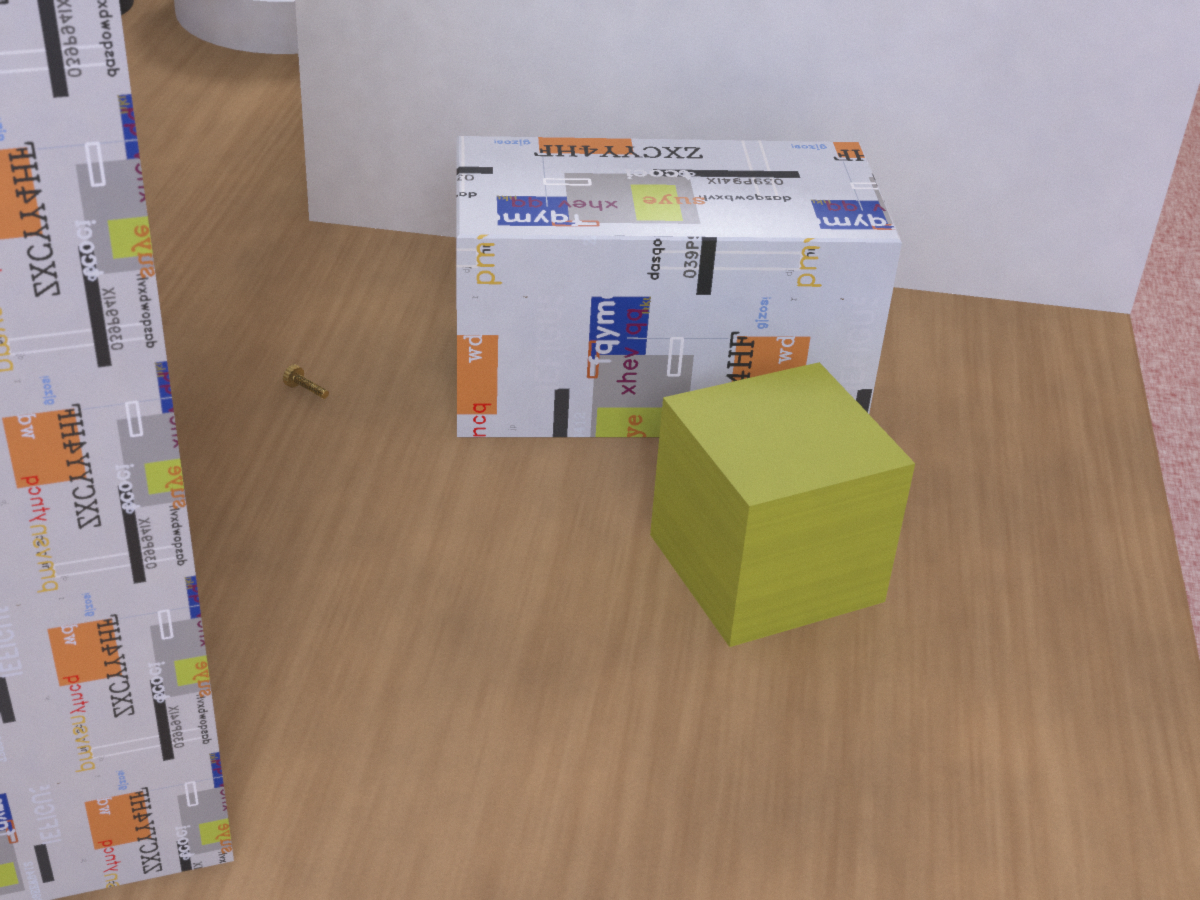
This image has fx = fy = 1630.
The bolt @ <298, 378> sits 20.3 inches from the camera.
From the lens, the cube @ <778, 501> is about 16.1 inches away.
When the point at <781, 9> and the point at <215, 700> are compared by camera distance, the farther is the point at <781, 9>.
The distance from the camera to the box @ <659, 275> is 18.5 inches.
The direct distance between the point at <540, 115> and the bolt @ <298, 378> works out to 5.1 inches.
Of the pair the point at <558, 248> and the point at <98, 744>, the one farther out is the point at <558, 248>.
